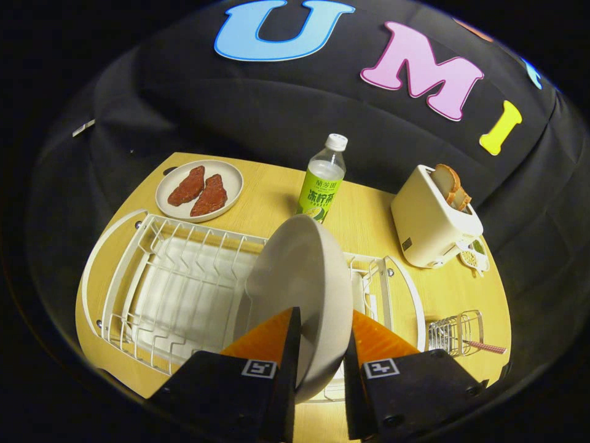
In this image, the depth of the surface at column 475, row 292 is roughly 334 millimeters.
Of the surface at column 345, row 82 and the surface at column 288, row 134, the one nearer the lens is the surface at column 345, row 82.
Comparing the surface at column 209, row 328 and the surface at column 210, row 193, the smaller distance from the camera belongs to the surface at column 209, row 328.
